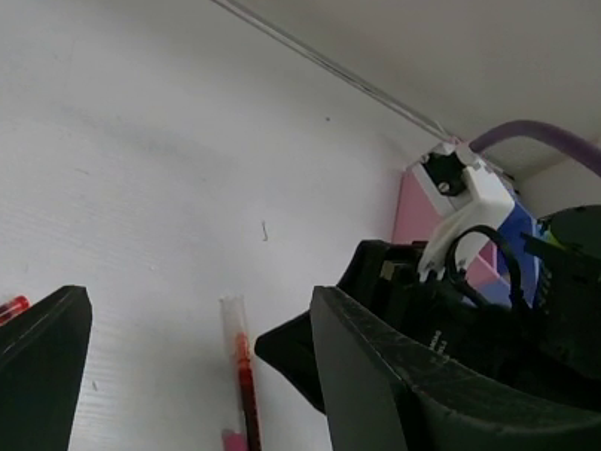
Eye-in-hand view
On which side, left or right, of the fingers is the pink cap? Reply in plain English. It's right for the pink cap.
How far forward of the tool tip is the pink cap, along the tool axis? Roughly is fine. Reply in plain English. The pink cap is 5 cm ahead.
